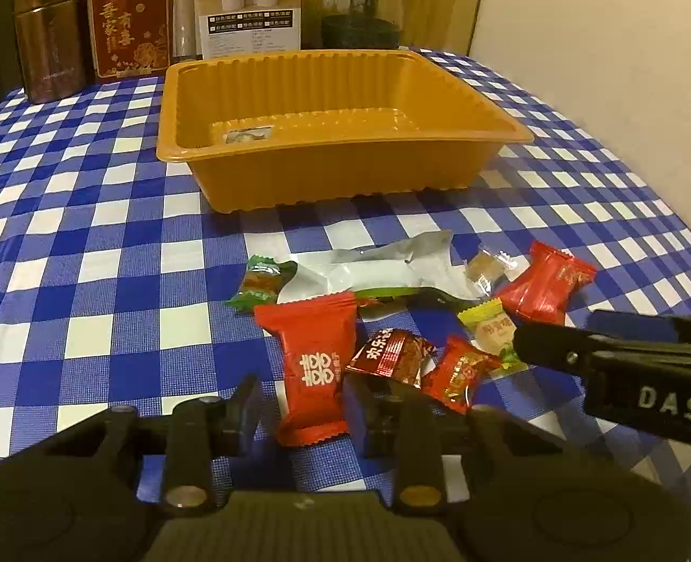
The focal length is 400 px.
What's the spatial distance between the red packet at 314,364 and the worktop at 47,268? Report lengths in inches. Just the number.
8
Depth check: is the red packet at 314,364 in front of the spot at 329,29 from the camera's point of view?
yes
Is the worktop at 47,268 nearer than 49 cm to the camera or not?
yes
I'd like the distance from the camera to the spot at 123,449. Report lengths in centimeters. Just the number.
7
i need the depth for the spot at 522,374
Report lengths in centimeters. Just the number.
20
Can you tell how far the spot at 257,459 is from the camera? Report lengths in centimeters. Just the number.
16
